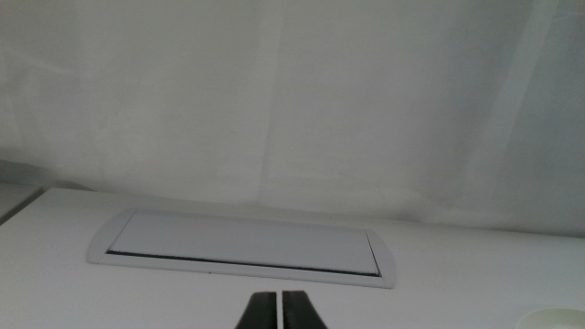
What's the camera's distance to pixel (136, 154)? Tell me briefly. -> The distance between the lens and pixel (136, 154) is 56.2 cm.
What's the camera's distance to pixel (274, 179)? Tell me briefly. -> The distance between the lens and pixel (274, 179) is 57.4 cm.
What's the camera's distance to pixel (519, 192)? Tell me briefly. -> The distance between the lens and pixel (519, 192) is 58.8 cm.
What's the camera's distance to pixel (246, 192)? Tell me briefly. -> The distance between the lens and pixel (246, 192) is 58.3 cm.
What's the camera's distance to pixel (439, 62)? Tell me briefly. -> The distance between the lens and pixel (439, 62) is 50.4 cm.
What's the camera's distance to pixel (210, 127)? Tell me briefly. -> The distance between the lens and pixel (210, 127) is 54.1 cm.
